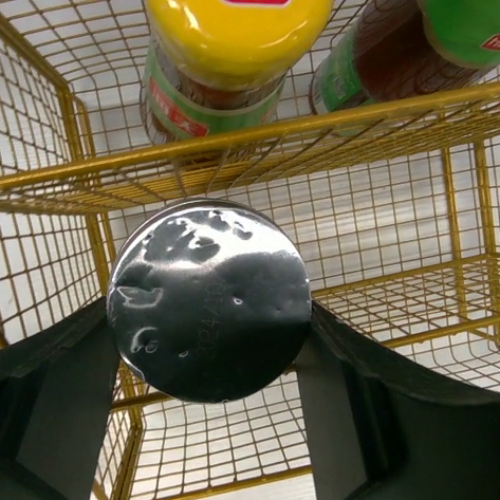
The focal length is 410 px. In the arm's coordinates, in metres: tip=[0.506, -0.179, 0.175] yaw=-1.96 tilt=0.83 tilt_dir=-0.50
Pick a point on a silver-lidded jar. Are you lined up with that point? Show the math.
Silver-lidded jar: at (208, 298)
Where the gripper would land if lowered straight down: (206, 307)
Offset right in the image ≈ -0.002 m
Offset up in the image ≈ 0.009 m
Image right, in the arm's axes = (cos(yaw), sin(yaw)) = (cos(-1.96), sin(-1.96)) = (-0.379, -0.925)
Image up, in the arm's axes = (-sin(yaw), cos(yaw)) = (0.925, -0.379)
Move = offset right × image right + offset up × image up = -0.002 × (-0.379, -0.925) + 0.009 × (0.925, -0.379) = (0.009, -0.002) m
Target = tip + move = (0.506, -0.179) + (0.009, -0.002) = (0.515, -0.181) m
Length of the move = √(0.009² + (-0.002)²) = 0.009 m
Lined up (within 0.02 m)? 0.009 < 0.02, so yes
